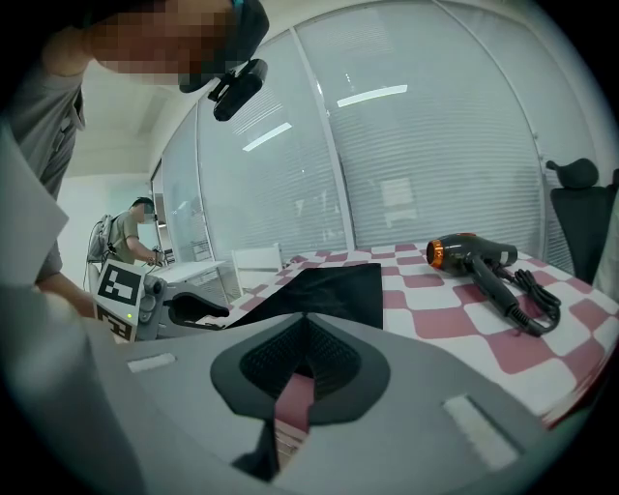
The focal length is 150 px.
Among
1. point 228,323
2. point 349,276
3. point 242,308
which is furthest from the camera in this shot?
point 349,276

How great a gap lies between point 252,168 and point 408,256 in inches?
34.27

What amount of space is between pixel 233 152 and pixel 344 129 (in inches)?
27.41

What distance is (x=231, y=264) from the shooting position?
1.027 m

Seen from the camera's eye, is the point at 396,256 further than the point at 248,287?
No

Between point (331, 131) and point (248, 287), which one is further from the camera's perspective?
point (248, 287)

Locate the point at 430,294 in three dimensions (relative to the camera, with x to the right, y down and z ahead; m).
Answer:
(0.226, 0.094, 0.208)

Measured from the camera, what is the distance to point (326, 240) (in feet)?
2.263

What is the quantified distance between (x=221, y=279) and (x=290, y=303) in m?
1.102

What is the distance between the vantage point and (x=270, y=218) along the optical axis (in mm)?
792

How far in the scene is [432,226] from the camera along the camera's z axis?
1.578 ft

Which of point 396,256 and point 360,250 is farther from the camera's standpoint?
point 360,250

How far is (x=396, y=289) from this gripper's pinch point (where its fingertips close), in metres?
0.250

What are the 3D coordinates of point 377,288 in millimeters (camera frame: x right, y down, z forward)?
(148, 95, 275)

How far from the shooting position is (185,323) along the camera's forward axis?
6.17 inches

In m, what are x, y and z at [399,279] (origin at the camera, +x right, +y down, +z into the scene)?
(0.214, 0.085, 0.293)

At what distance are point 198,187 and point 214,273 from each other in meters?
0.739

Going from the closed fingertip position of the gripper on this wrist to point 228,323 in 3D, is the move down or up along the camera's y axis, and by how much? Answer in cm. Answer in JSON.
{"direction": "down", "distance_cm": 11.0}

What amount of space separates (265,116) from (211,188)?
64.4cm

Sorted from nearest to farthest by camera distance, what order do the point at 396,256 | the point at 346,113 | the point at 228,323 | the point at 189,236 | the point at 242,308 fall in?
the point at 228,323, the point at 242,308, the point at 396,256, the point at 346,113, the point at 189,236

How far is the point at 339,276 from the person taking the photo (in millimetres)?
376

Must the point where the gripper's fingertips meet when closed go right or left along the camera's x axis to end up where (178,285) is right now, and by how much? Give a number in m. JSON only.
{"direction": "left", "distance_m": 0.206}

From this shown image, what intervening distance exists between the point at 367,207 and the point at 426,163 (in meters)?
0.306

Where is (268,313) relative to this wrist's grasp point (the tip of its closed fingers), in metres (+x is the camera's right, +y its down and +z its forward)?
(-0.068, 0.090, 0.165)

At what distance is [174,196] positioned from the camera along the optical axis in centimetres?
128.6

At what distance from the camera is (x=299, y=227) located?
733 mm

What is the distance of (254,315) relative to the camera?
270 mm
